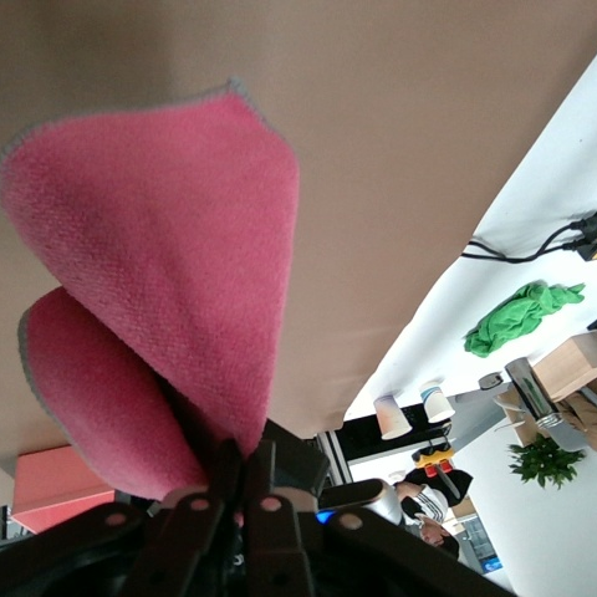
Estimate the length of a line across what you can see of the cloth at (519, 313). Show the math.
True size ≈ 21.8 cm
Endpoints: (465, 347), (563, 287)
Size in pixels = sqrt((563 - 465)^2 + (347 - 287)^2) = 115 px
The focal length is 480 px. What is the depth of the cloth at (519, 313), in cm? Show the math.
Distance = focal length * true size / size in pixels = 480 * 21.8 / 115 = 91.0 cm
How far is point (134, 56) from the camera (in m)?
0.33
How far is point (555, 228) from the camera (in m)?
0.71
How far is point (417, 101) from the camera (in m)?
0.43
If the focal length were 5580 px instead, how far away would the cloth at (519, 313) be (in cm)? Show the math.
Distance = focal length * true size / size in pixels = 5580 * 21.8 / 115 = 1057.8 cm
